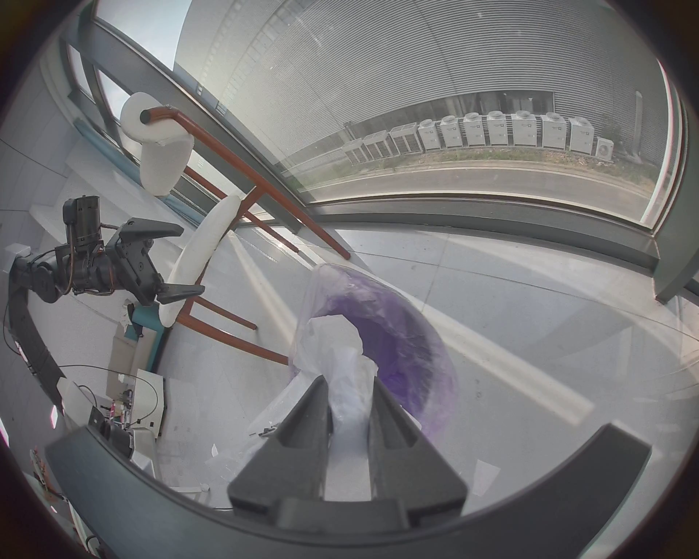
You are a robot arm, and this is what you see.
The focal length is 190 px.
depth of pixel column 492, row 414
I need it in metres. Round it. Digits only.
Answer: 0.28
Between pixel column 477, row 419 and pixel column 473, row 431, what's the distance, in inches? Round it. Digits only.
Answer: 1
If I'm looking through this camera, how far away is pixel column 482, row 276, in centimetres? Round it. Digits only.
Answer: 42
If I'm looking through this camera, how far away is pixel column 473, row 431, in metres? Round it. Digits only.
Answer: 0.28
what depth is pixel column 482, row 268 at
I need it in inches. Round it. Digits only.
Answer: 17
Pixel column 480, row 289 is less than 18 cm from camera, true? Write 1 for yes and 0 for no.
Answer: 0
